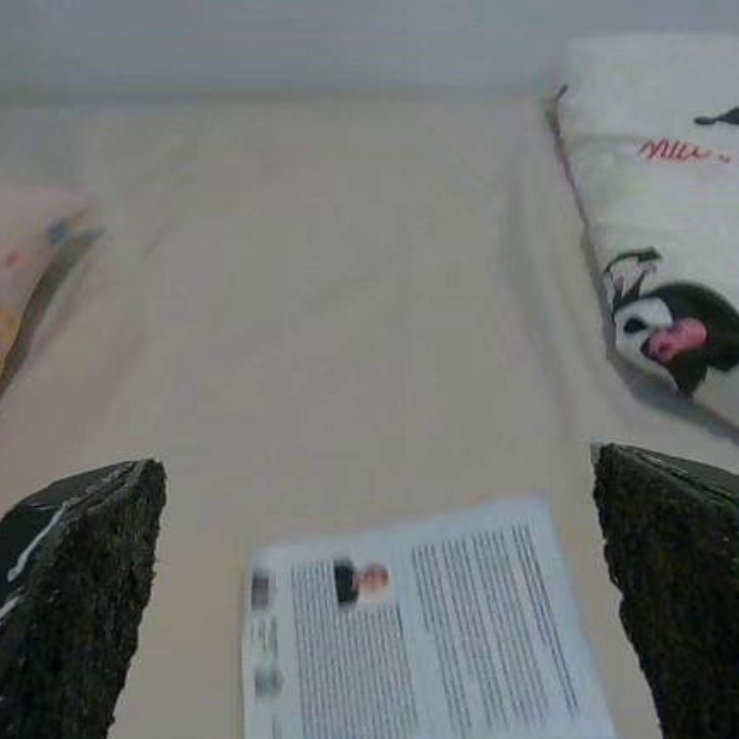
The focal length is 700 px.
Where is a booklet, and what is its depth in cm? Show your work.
Pixel: (424, 637)
Edges: (242, 668), (577, 624)
Apparent size = sqrt((577 - 242)**2 + (668 - 624)**2) = 338 px
True size ~ 19.2 cm
Depth = focal length * true size / apparent size = 700 * 19.2 / 338 = 39.8 cm
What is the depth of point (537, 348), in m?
0.57
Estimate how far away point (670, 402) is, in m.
0.51
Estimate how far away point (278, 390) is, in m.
0.58
